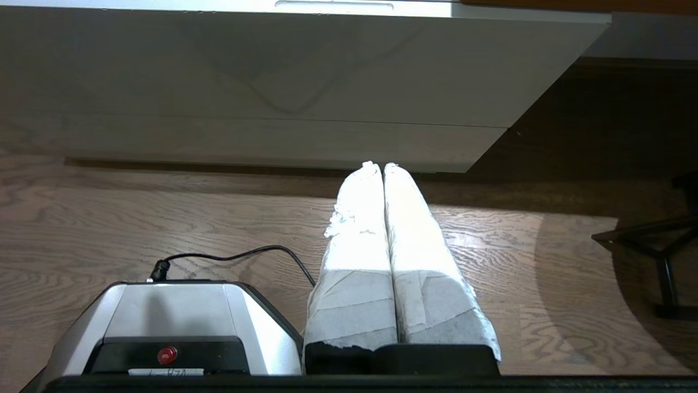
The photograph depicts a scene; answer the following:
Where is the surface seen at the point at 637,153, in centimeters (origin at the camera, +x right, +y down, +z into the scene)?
(76.1, -11.0, 91.8)

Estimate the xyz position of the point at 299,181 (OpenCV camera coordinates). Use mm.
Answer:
(-132, -37, 917)

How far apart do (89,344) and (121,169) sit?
1.656ft

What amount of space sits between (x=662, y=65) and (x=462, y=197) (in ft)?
2.206

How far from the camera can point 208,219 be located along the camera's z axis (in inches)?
35.35

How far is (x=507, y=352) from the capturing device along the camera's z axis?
79.1 centimetres

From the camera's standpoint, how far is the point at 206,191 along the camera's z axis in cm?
91.9

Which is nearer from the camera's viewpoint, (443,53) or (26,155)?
(443,53)

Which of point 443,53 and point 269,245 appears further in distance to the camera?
point 269,245

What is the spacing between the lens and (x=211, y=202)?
910 millimetres

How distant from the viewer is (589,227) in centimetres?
86.6

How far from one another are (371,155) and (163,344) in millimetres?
528

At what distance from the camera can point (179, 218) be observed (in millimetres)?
902

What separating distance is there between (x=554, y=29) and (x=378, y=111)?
26.8 cm

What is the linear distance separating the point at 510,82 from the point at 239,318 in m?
0.557

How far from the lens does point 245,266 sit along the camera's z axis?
0.864 meters

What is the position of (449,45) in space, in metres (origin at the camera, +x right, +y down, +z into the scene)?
(0.114, -0.173, 0.403)

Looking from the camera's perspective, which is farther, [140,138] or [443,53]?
[140,138]

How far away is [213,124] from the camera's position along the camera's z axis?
667 mm

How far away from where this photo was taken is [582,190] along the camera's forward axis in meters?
0.893

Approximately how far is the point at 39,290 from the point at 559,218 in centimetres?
131.3
